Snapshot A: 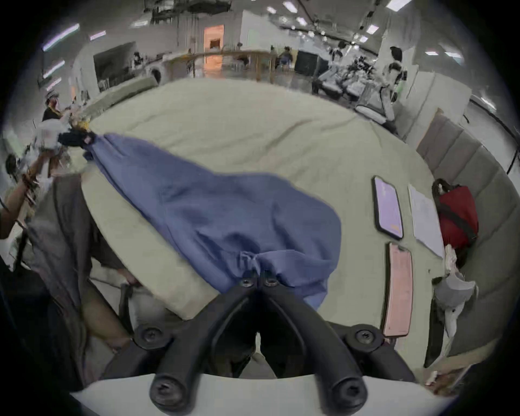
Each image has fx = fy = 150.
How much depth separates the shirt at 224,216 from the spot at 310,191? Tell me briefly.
About 8.8 cm.
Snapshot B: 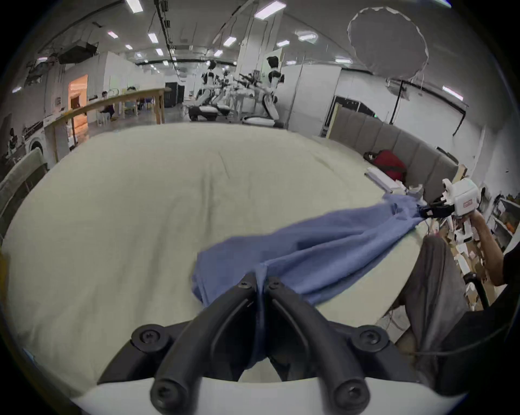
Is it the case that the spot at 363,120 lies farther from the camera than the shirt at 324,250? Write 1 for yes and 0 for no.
1
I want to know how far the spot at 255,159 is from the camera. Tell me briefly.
About 45.0 cm.
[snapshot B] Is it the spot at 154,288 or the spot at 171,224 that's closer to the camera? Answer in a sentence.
It looks like the spot at 154,288 is nearer.
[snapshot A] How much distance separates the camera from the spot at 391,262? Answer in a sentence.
I'd say 18.2 cm.
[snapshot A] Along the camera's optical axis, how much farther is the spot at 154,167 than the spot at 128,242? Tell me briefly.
About 6.8 cm further away.
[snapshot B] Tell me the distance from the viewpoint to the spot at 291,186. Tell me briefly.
Around 35.1 cm.
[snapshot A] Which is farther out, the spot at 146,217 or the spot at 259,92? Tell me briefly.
Farther: the spot at 259,92
